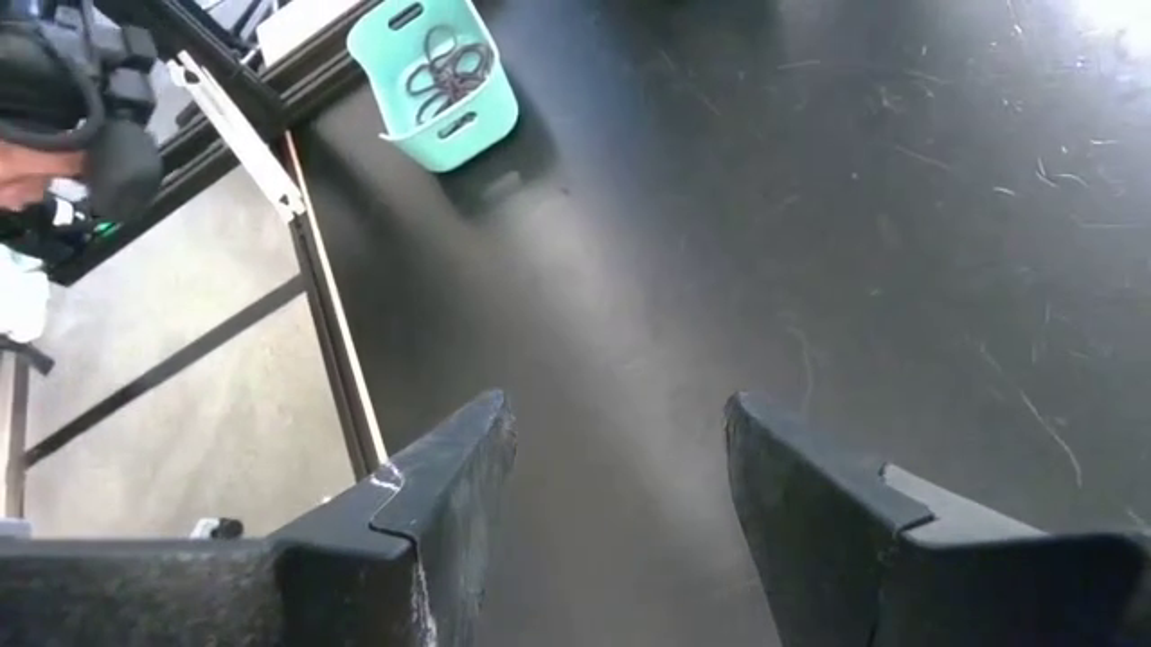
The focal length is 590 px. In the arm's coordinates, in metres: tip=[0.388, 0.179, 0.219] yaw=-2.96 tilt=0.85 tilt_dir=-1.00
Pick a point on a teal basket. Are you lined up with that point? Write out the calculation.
Teal basket: at (441, 142)
Where the gripper would land if lowered vertically: (766, 518)
Gap right in the picture ≈ -0.190 m
Gap up in the picture ≈ 0.260 m
Picture right, in the arm's axes = (cos(yaw), sin(yaw)) = (cos(-2.96), sin(-2.96)) = (-0.984, -0.181)
Picture up, in the arm's axes = (-sin(yaw), cos(yaw)) = (0.181, -0.984)
Move = gap right × picture right + gap up × picture up = -0.190 × (-0.984, -0.181) + 0.260 × (0.181, -0.984) = (0.234, -0.221) m
New position = tip + move = (0.388, 0.179) + (0.234, -0.221) = (0.622, -0.042) m
Length of the move = √(0.234² + (-0.221)²) = 0.322 m
Lined up (within 0.02 m)? 0.322 ≥ 0.02, so no
